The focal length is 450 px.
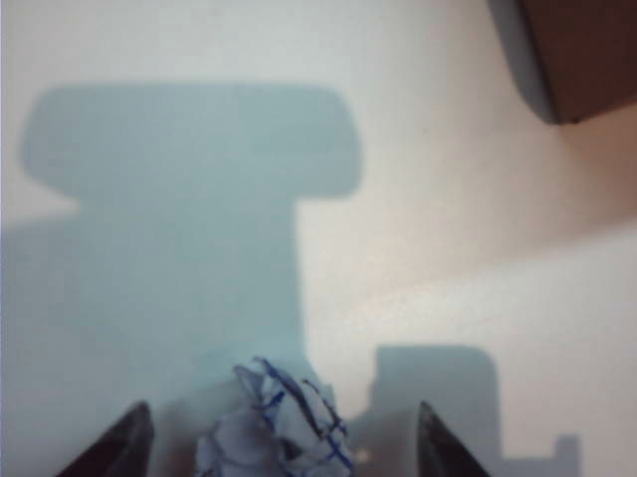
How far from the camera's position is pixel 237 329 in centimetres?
11.7

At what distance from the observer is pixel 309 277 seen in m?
0.116

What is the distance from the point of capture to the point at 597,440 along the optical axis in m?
0.118

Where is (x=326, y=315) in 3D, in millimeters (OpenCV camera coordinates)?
(0, 20, 117)

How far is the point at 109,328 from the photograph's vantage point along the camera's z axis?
0.384 feet

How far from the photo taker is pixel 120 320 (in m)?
0.117

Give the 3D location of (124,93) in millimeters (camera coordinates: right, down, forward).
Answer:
(-51, -37, 115)

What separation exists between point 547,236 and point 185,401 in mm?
103

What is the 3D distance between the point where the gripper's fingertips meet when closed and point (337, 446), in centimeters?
1.3

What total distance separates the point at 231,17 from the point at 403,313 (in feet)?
0.286

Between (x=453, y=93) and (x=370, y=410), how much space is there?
0.084 metres

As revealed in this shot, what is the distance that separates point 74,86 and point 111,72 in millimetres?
10

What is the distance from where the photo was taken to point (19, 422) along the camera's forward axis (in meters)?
0.118

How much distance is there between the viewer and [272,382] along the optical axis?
99mm

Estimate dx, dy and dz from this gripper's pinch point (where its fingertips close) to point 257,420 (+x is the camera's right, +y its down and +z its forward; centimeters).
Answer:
(-0.6, 0.2, 0.4)

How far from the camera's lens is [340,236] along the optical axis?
0.381 feet

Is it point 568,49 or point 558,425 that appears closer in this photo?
point 568,49

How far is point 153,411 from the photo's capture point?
0.385 feet

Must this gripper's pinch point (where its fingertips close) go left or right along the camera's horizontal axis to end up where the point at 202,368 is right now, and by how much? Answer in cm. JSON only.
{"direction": "left", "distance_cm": 2.3}

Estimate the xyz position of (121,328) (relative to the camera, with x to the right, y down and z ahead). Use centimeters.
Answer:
(-5.3, 2.3, 11.7)

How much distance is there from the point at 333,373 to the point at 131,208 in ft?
0.220

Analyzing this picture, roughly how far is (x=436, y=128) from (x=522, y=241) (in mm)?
36
